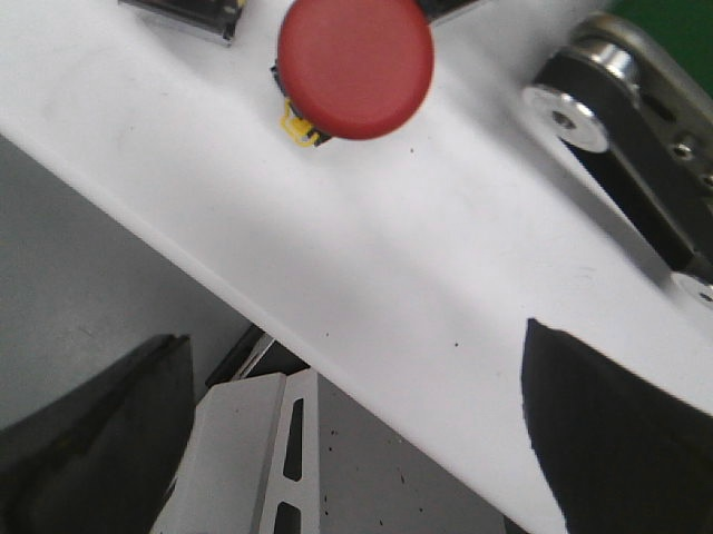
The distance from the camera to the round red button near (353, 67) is 13 cm.
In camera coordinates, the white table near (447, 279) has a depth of 22 cm.
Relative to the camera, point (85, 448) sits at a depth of 7 cm.
